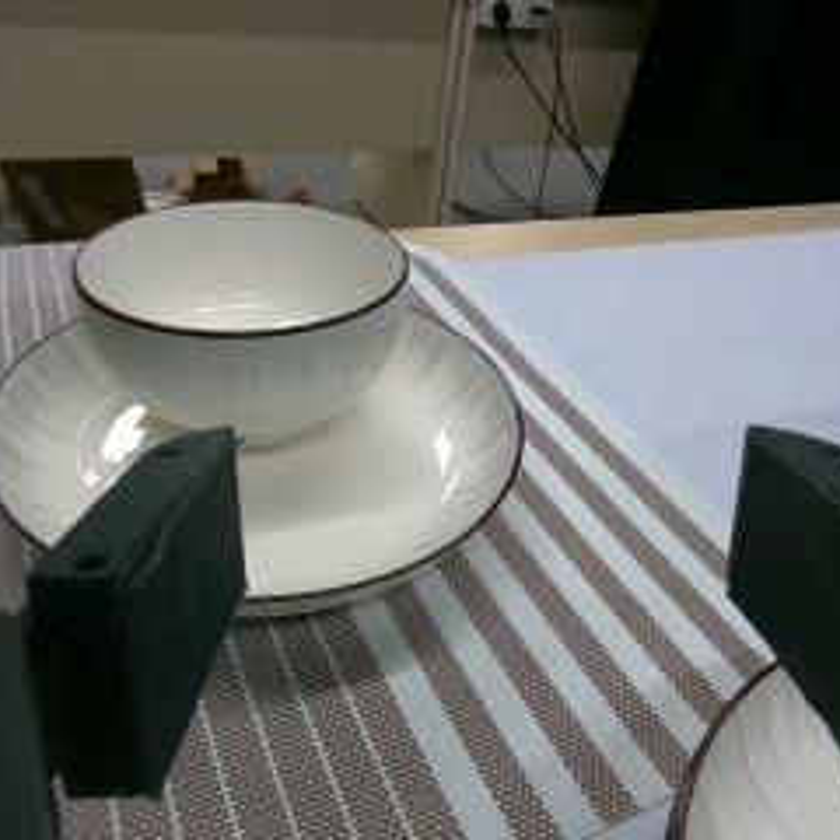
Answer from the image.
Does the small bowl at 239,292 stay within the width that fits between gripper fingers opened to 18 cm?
Yes
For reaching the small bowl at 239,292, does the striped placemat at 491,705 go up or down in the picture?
up
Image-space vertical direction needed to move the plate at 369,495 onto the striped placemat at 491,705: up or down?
down
